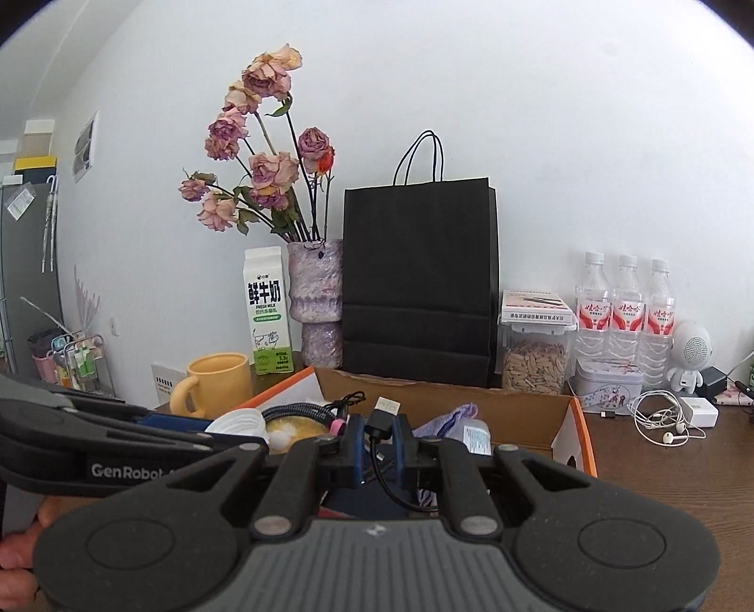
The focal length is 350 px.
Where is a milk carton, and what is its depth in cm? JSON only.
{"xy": [263, 269], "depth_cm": 59.1}
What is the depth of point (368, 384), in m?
0.428
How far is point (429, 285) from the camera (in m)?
0.526
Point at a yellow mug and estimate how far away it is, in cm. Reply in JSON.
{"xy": [218, 383], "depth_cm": 43.2}
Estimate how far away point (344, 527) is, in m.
0.055
